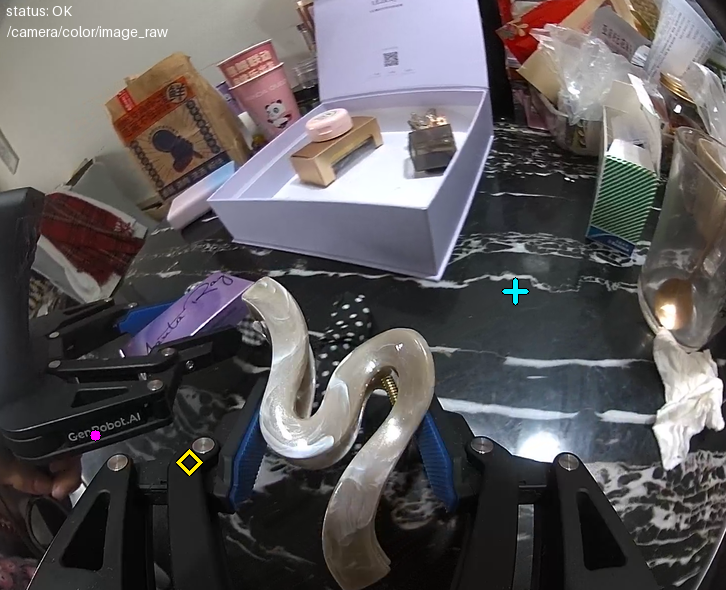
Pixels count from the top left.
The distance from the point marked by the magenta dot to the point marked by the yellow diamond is 5.8 centimeters.
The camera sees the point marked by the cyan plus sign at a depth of 17.9 centimeters.
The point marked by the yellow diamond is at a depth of 6.1 centimeters.
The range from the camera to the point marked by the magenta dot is 7.3 centimeters.
